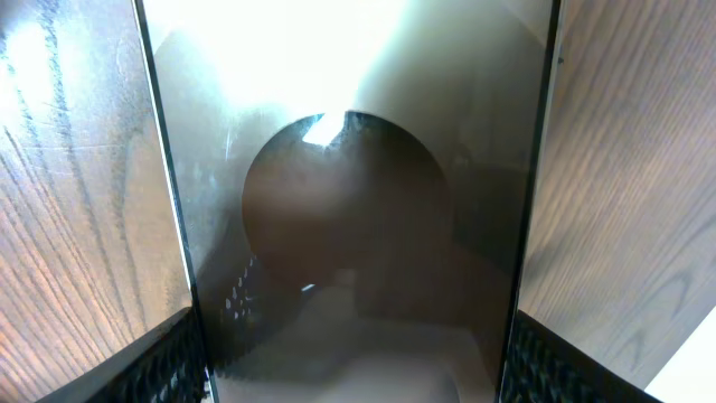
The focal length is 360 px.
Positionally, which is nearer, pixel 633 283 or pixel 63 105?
pixel 63 105

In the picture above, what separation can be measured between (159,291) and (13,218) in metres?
0.087

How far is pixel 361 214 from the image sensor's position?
0.267 feet

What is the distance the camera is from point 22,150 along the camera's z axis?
0.174 m

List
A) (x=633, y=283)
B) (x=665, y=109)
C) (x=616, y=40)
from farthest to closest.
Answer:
(x=633, y=283) > (x=665, y=109) > (x=616, y=40)

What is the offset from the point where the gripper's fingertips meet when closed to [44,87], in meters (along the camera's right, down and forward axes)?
(-0.141, -0.085, 0.066)

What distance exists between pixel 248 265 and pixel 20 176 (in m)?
0.175

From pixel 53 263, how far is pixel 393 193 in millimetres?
233

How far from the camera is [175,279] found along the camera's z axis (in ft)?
0.779

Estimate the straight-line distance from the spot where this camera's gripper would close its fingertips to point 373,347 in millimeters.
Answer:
6

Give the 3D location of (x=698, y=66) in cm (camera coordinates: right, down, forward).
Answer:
(22.0, -8.8, 23.5)

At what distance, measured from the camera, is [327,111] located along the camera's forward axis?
7.4 cm

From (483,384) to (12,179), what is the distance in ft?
0.758

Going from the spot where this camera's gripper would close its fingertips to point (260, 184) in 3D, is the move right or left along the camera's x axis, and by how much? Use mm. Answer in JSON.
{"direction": "left", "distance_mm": 21}

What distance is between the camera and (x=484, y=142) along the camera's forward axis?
76 mm

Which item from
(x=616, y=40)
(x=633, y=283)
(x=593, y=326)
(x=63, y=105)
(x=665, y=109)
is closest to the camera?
(x=63, y=105)

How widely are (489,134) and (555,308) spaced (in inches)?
13.98

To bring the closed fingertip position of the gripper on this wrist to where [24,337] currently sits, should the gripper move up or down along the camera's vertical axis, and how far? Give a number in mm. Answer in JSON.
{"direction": "down", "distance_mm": 55}

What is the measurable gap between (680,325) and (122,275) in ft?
1.998

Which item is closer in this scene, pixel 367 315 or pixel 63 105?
pixel 367 315

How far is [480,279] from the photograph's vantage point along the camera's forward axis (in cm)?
8.5

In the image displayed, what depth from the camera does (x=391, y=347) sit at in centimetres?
9.2

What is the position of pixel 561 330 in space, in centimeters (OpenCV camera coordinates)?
(21.7, 14.0, 39.1)

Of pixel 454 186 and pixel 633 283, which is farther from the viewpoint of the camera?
pixel 633 283

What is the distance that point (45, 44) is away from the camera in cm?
15.3

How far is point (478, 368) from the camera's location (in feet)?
0.301

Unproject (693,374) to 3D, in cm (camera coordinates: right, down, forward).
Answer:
(45.6, 23.7, 49.5)
